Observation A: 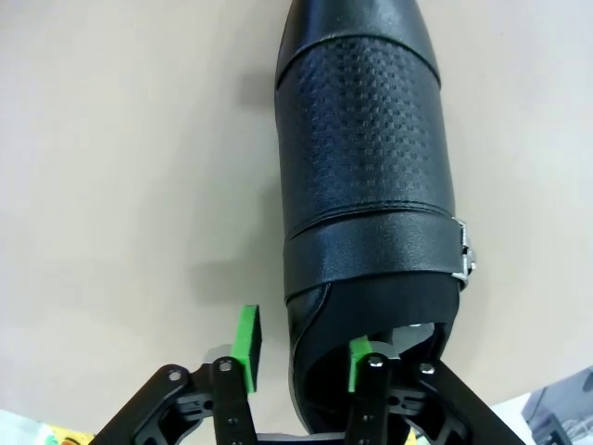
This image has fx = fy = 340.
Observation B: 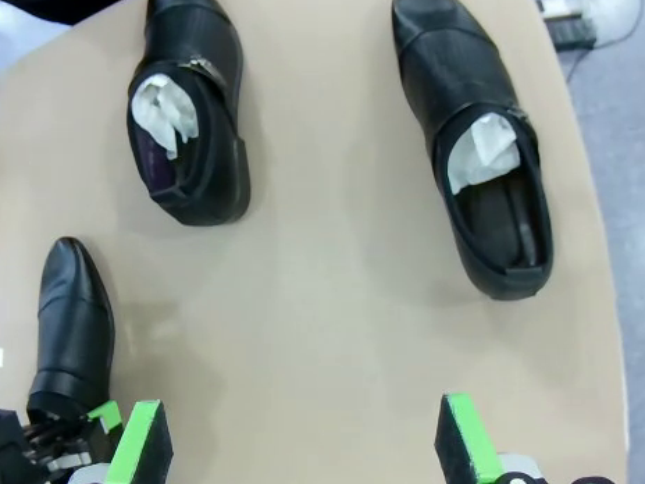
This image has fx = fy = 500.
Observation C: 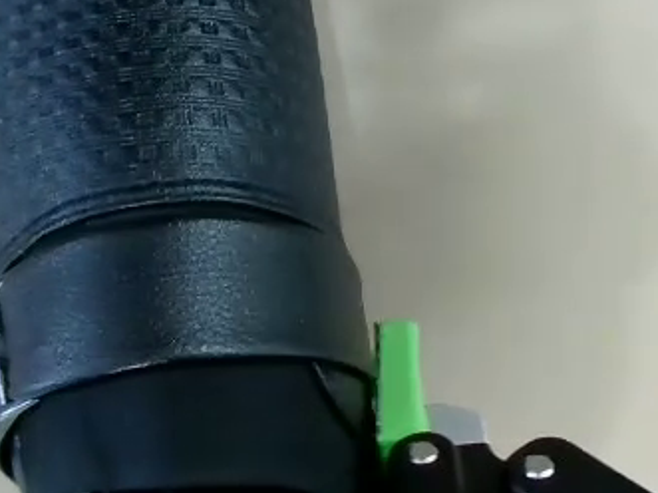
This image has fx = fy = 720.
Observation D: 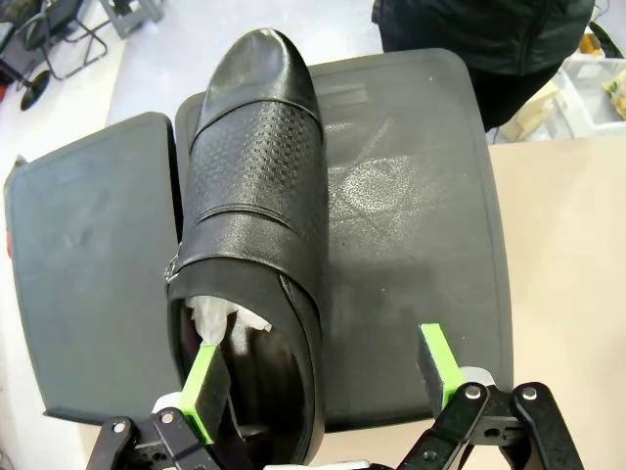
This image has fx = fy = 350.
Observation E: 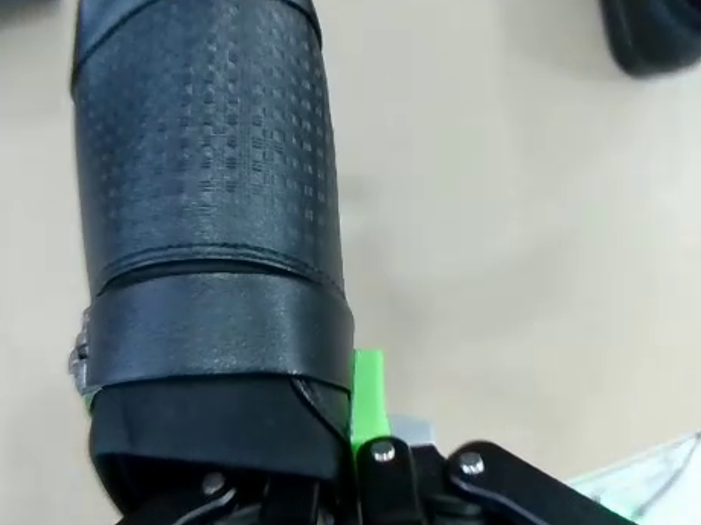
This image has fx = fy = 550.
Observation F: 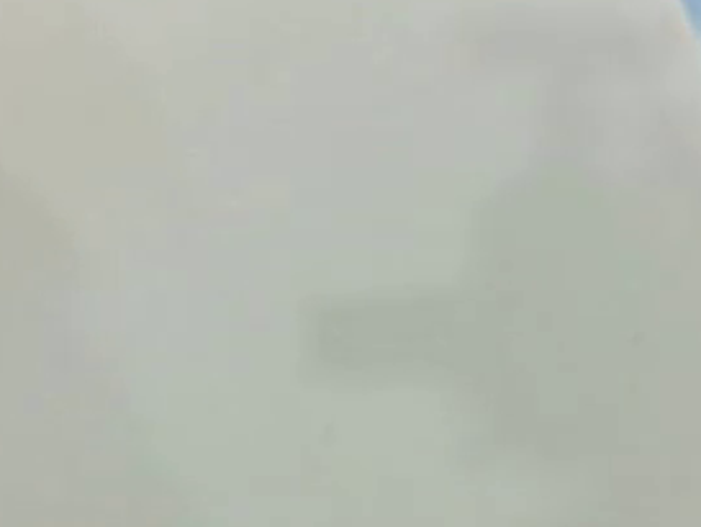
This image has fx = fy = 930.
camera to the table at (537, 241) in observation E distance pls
0.382 m

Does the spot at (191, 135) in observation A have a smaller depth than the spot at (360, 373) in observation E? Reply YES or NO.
NO

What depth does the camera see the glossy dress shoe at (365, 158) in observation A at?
0.115 m

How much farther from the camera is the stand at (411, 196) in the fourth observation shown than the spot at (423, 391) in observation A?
0.133 m

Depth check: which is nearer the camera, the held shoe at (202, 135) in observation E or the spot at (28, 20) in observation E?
the held shoe at (202, 135) in observation E

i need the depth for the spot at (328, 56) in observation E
0.345 m

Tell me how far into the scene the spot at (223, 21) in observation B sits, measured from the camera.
0.438 m

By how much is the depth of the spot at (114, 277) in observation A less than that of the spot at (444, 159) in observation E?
0.170 m

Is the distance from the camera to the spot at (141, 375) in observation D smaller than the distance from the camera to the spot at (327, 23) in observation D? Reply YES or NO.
YES

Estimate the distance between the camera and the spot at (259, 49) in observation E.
0.119 m

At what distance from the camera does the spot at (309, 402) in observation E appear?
0.106 m

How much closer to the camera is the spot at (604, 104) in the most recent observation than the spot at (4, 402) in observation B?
0.145 m

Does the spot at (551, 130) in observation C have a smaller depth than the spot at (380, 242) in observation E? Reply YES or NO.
YES

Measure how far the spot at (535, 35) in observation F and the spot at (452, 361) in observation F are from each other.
0.140 m

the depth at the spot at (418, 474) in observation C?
0.105 m

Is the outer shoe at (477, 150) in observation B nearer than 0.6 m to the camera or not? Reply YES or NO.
YES

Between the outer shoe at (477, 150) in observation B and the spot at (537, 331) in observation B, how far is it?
0.161 m

